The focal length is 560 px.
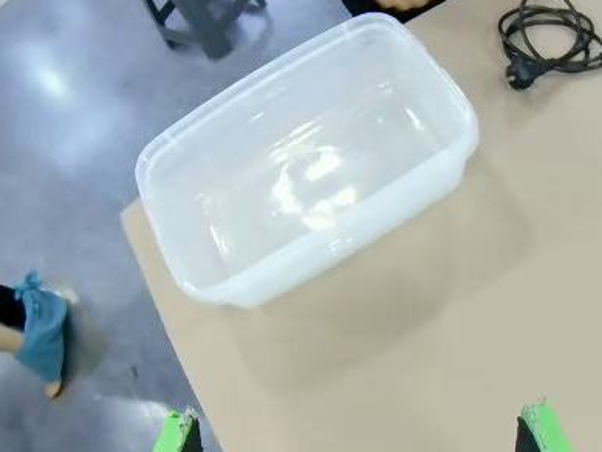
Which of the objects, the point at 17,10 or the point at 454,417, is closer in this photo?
the point at 454,417

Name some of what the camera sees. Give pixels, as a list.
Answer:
- clear plastic tub [333,257]

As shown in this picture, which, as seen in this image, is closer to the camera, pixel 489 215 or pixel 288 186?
pixel 489 215

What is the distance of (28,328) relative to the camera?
64.60 inches

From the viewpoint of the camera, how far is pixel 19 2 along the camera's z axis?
9.297 ft

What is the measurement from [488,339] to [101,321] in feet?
5.04

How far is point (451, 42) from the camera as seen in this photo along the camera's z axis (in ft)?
2.25

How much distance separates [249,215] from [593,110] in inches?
16.80

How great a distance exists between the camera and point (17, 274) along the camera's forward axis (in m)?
2.01

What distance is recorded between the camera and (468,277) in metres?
0.56

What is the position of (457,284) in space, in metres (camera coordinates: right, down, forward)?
(0.162, 0.059, 0.564)

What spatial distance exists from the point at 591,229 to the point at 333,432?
0.35 meters

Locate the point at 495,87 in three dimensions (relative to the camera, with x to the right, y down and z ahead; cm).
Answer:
(23.3, -17.2, 64.0)

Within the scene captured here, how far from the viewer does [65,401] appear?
1.71 metres

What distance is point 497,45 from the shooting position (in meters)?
0.66

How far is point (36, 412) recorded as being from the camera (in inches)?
68.29

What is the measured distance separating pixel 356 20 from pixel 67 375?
160.8 cm

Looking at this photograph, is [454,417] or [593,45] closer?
[454,417]
